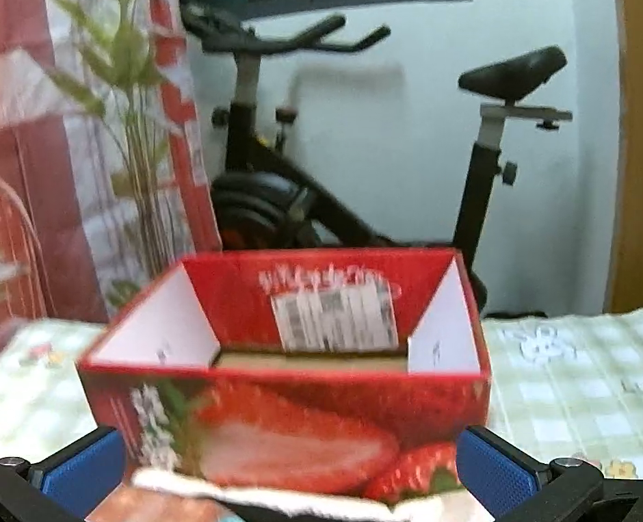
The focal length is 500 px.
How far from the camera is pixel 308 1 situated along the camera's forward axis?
1.439 meters

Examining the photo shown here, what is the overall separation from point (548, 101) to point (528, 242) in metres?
0.401

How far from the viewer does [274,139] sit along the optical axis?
48.67 inches

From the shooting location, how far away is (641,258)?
0.709 meters

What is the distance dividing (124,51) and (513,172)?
0.836 meters

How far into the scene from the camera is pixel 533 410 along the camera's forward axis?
0.456 meters

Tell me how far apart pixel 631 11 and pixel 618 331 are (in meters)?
0.465

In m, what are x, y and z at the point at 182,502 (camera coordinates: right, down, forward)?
(-0.082, 0.142, 0.271)

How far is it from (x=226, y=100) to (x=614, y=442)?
3.786ft

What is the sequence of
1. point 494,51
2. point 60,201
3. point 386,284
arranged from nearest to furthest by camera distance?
point 386,284 < point 60,201 < point 494,51

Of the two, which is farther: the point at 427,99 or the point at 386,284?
the point at 427,99

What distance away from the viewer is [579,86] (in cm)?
114.8

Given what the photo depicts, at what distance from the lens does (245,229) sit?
1303 mm

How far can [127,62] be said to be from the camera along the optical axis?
0.908 metres

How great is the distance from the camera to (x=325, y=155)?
4.846 ft

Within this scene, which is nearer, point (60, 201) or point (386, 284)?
point (386, 284)

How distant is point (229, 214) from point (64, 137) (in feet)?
1.859

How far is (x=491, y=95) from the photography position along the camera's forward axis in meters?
0.991

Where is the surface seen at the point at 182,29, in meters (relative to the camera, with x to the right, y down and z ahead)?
(-0.302, -0.528, 1.044)

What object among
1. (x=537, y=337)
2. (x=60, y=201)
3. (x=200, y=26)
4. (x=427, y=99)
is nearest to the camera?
(x=537, y=337)

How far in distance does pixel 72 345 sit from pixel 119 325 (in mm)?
295

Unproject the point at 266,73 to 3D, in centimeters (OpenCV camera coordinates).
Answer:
(-15.7, -56.1, 145.3)

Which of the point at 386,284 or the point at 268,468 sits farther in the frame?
the point at 386,284
